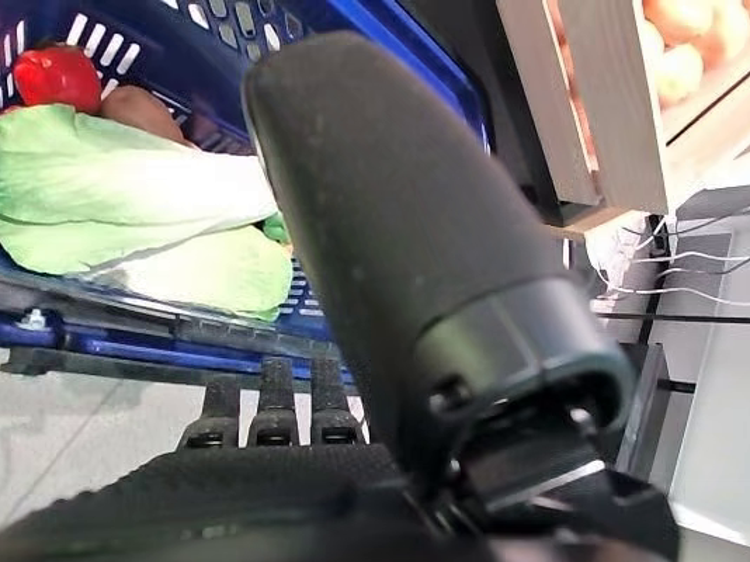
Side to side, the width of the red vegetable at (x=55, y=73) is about 4.5 cm.
